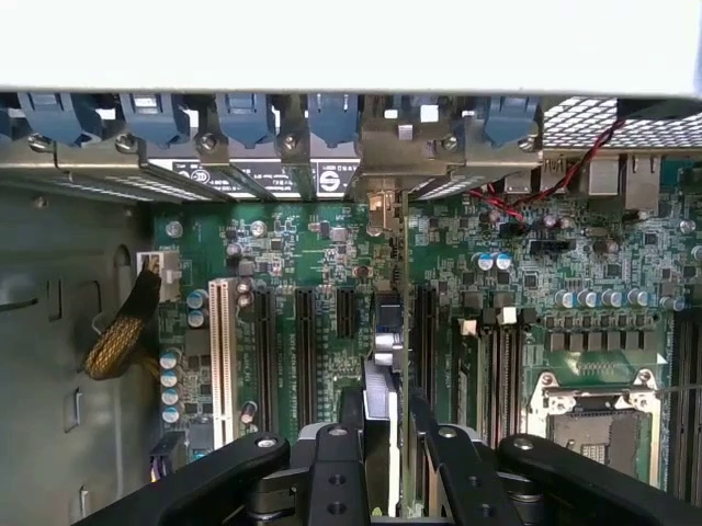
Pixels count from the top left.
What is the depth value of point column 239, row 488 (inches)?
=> around 3.5 inches
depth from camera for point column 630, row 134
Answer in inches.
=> around 6.4 inches
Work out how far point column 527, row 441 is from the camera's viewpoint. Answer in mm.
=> around 102 millimeters
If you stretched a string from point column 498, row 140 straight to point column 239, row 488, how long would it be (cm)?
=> around 9.8 centimeters
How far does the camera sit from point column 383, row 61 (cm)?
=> around 6.7 centimeters
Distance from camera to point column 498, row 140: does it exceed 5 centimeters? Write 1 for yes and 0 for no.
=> 1
